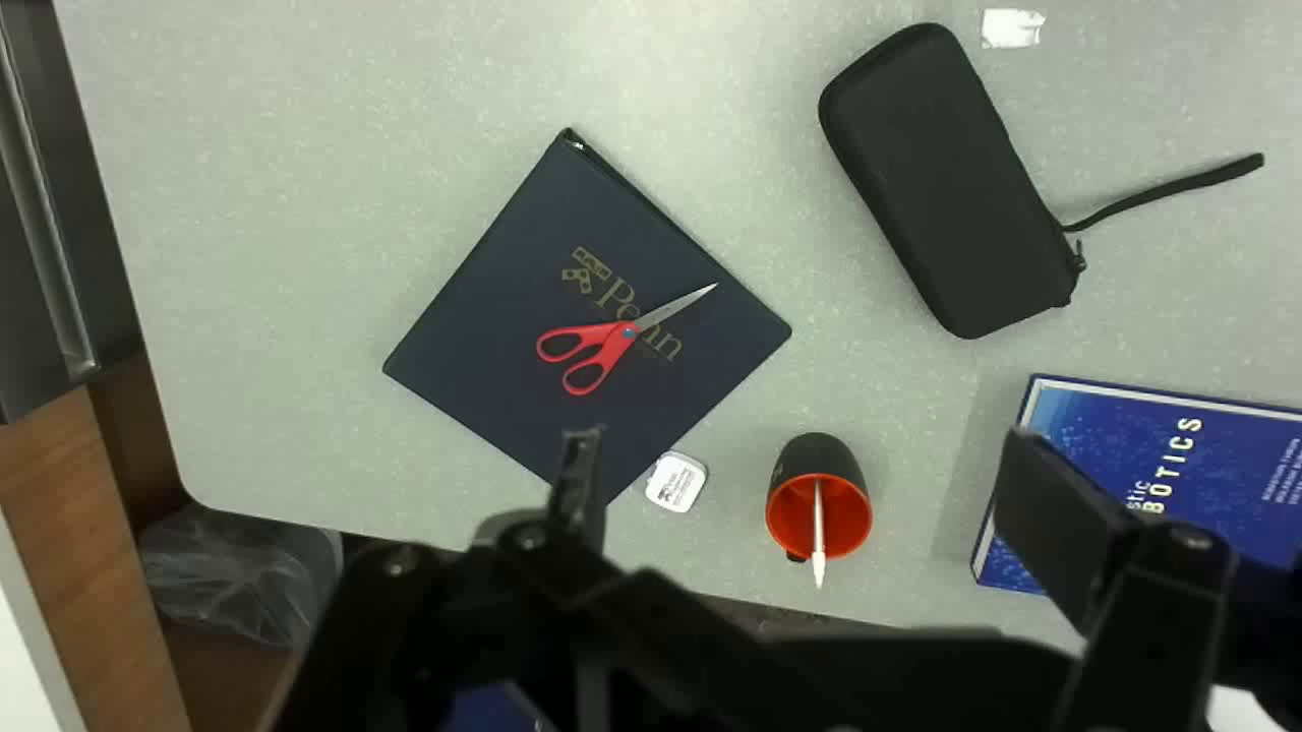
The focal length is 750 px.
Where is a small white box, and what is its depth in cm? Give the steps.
Position in the image: (675, 482)
Edge pixels: (652, 470), (700, 494)
Size in the image = √((700 - 652)² + (494 - 470)²) = 54 px
Real size ≈ 5.3 cm
Depth = focal length · real size / size in the image = 750 · 5.3 / 54 = 73.6 cm
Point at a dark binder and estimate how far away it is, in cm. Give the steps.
Position in the image: (578, 255)
Edge pixels: (473, 247), (684, 435)
Size in the image = √((684 - 473)² + (435 - 247)²) = 283 px
Real size ≈ 26.3 cm
Depth = focal length · real size / size in the image = 750 · 26.3 / 283 = 69.7 cm
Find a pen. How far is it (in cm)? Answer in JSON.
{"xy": [818, 535], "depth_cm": 65.3}
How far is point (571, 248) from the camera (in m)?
0.641
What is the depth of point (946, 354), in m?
0.644
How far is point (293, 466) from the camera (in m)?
0.838
